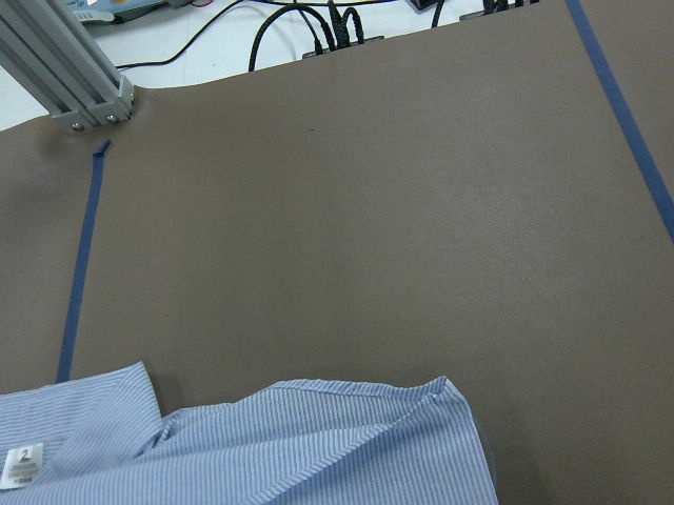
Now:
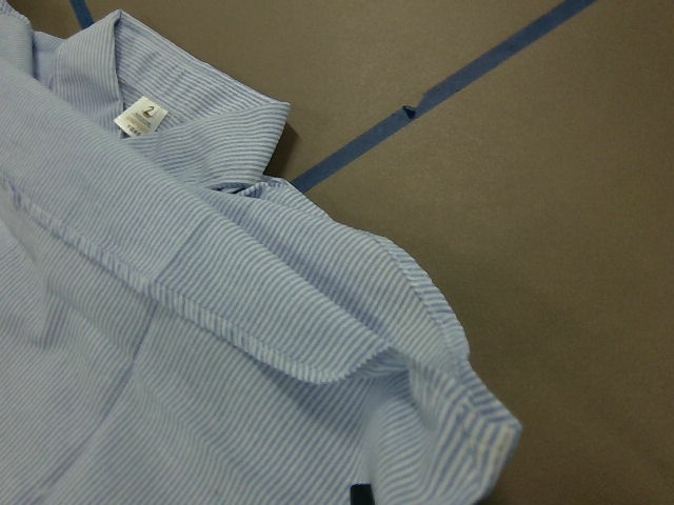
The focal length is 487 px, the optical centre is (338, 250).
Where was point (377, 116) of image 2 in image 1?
out of view
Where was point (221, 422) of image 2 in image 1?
out of view
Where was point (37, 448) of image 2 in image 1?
out of view
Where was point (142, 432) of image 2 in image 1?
out of view
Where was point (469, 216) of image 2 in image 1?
out of view
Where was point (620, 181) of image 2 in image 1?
out of view
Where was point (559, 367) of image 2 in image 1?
out of view
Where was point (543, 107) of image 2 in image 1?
out of view
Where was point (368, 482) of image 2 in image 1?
out of view
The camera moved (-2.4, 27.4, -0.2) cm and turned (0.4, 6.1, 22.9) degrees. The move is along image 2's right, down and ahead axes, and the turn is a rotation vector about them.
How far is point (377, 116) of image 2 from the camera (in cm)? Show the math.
In image 1: out of view, so can't triangulate
Estimated depth ~ 23.4 cm
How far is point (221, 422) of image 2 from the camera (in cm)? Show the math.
In image 1: out of view, so can't triangulate
Estimated depth ~ 18.6 cm
